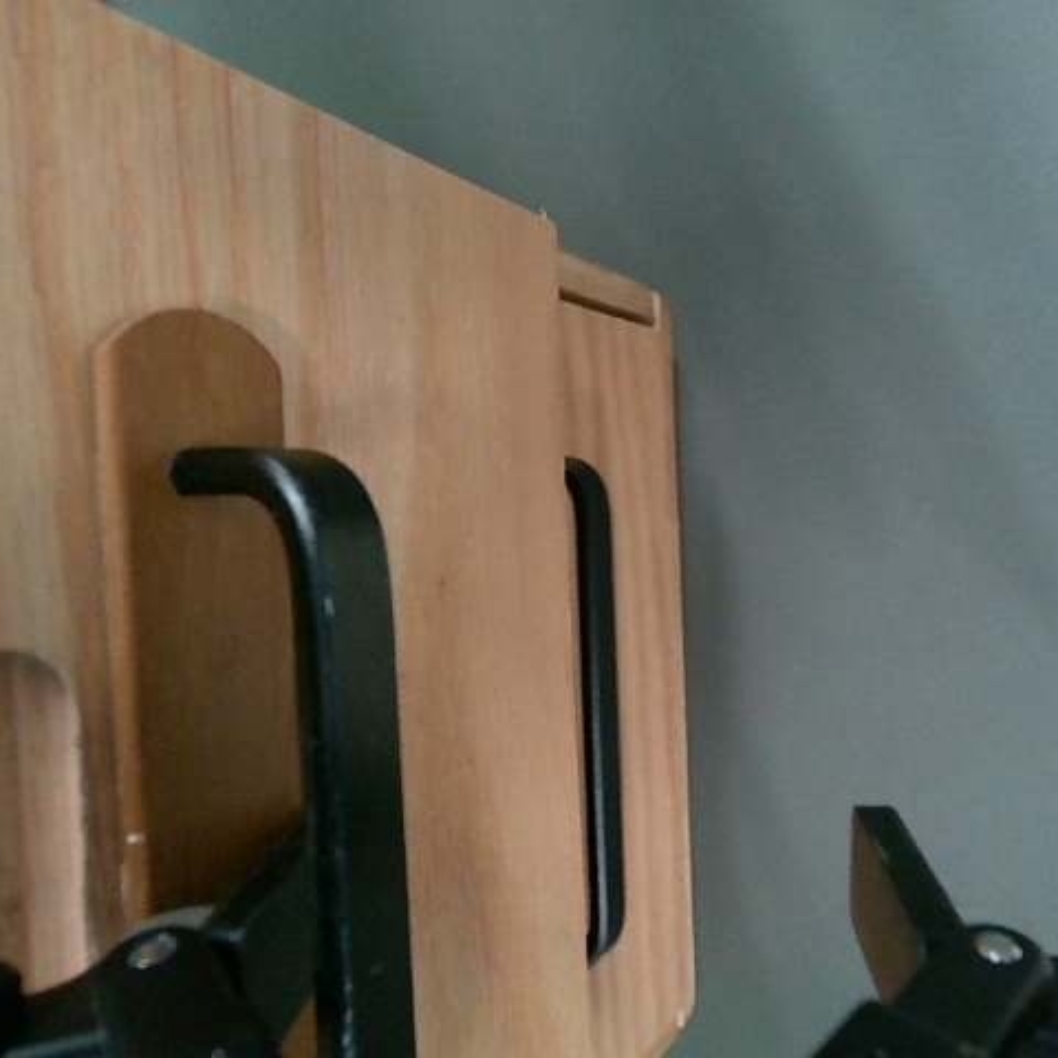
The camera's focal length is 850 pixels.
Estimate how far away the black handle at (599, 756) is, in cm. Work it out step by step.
Actual span ≈ 16.7 cm
Edge pixels: (586, 463), (609, 949)
Apparent span = √((609 − 586)² + (949 − 463)²) = 487 px
Depth = focal length × actual span / apparent span = 850 × 16.7 / 487 = 29.1 cm
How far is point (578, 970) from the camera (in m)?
0.244
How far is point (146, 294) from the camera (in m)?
0.146
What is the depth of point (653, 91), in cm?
39.2
